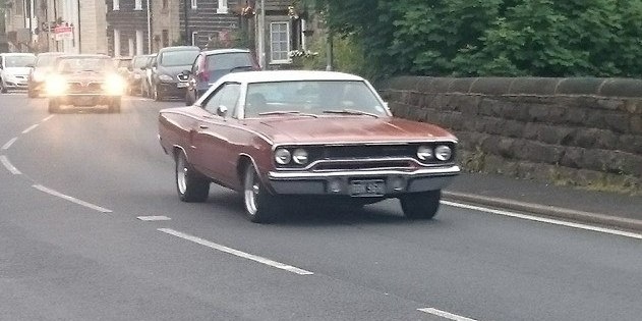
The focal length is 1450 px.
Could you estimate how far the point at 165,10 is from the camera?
2859 inches

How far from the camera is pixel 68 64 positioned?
3959 centimetres

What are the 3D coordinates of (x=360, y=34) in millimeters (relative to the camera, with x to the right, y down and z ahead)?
(656, -2086, 24031)

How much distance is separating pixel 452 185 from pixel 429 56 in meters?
5.00

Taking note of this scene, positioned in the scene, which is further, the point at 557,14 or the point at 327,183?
the point at 557,14

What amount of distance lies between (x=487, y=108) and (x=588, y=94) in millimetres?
2407

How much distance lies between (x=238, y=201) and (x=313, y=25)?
111 ft

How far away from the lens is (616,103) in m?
16.0

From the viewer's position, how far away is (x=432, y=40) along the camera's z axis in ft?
71.7

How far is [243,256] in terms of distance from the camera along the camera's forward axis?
11.7 m

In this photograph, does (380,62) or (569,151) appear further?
(380,62)

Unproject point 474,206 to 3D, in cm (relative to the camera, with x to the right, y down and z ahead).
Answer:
(164, 49, 1551)

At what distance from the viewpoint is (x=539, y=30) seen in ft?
69.2

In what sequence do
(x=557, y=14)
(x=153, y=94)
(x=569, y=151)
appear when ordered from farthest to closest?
1. (x=153, y=94)
2. (x=557, y=14)
3. (x=569, y=151)

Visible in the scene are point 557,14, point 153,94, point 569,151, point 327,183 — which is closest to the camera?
point 327,183

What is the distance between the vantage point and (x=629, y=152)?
15.8m

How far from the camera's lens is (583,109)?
54.6ft

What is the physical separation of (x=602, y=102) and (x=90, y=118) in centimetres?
2217

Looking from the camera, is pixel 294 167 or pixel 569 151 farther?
pixel 569 151

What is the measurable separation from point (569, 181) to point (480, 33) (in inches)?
227

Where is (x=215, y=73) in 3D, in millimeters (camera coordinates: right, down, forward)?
(-2509, -2051, 34469)

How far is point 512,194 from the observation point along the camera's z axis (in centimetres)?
1606

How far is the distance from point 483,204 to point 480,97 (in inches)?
144
